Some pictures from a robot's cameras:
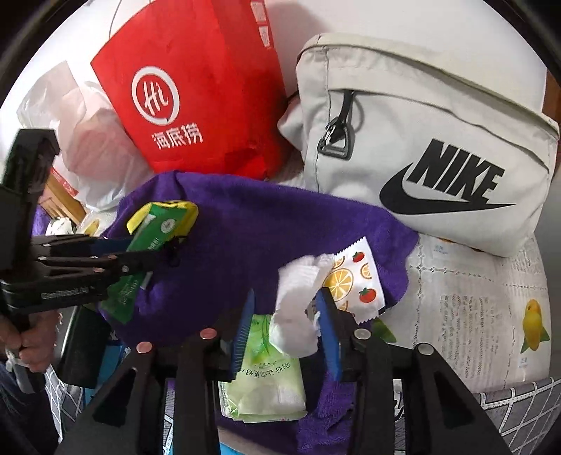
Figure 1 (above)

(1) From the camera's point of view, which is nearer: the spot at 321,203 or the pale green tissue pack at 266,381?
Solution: the pale green tissue pack at 266,381
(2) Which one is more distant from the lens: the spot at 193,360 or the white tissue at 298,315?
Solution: The farther one is the white tissue at 298,315.
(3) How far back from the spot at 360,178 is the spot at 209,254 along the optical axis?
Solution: 47 mm more distance.
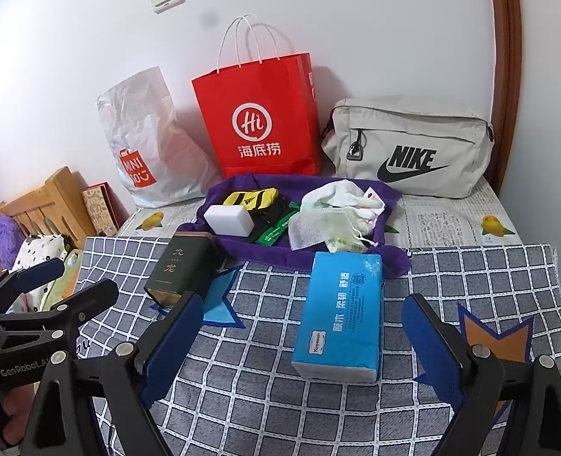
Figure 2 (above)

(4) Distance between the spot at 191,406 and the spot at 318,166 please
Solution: It comes to 508 mm.
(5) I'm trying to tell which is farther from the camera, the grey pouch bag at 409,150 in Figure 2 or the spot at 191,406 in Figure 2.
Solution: The grey pouch bag at 409,150 in Figure 2, it's more distant.
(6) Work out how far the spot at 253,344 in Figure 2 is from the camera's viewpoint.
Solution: Maybe 323 mm.
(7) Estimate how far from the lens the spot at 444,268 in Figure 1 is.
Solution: I'd say 168 mm.
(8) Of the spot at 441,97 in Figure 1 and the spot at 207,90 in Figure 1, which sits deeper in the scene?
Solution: Looks like the spot at 207,90 in Figure 1.
